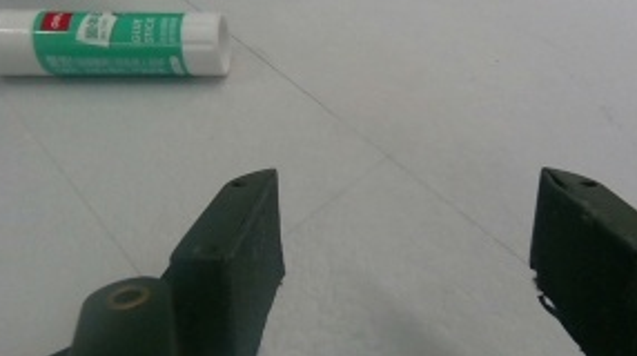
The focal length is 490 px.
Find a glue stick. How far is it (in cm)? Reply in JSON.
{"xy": [23, 41], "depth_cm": 18.3}
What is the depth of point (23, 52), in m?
0.185
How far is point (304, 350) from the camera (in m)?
0.138
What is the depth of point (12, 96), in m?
0.193
